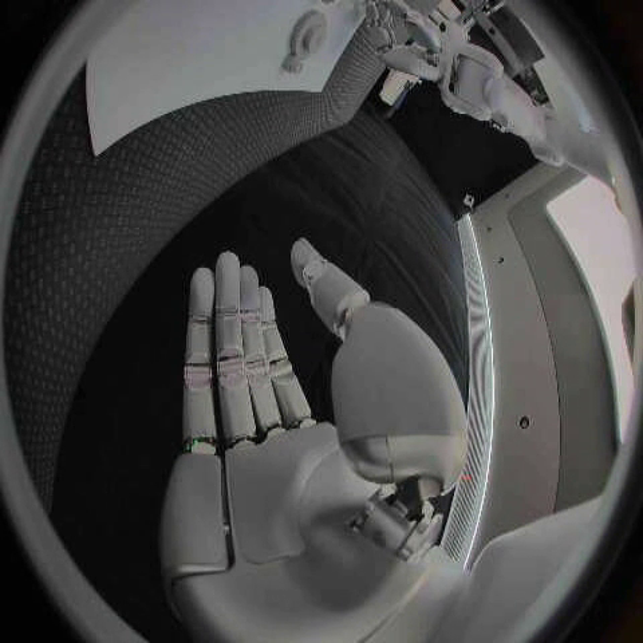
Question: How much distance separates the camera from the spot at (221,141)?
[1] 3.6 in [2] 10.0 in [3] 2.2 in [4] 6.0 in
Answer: 4

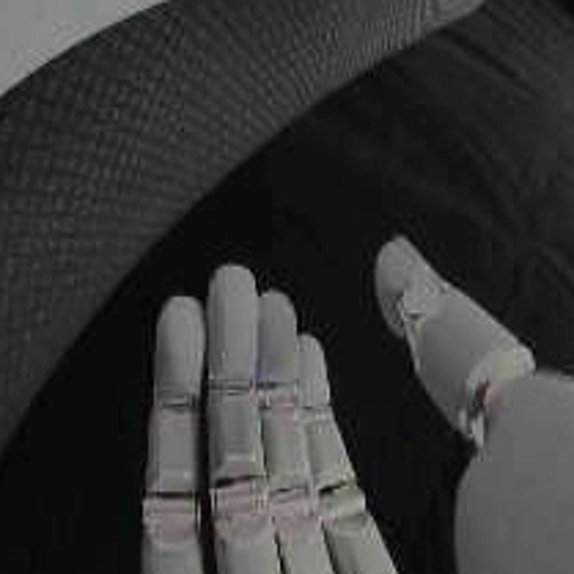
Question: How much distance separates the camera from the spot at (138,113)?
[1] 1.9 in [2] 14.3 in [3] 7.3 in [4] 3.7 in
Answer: 3

